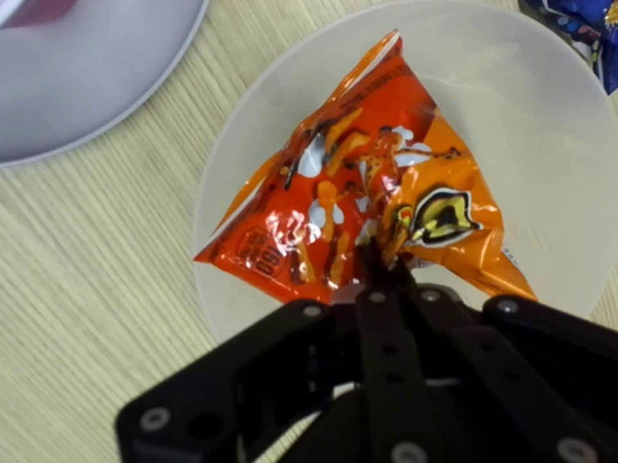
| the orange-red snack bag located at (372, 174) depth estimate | 14.6 cm |
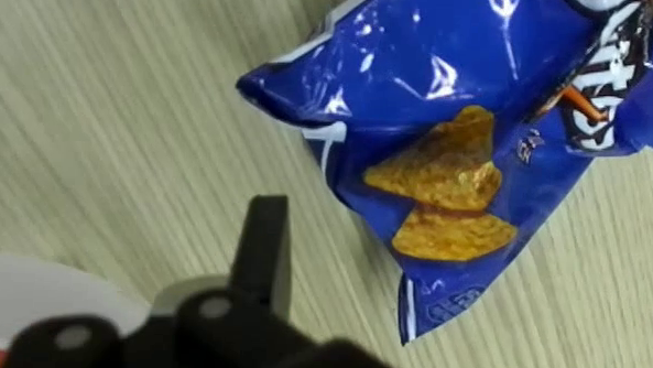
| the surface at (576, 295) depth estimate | 30.5 cm |
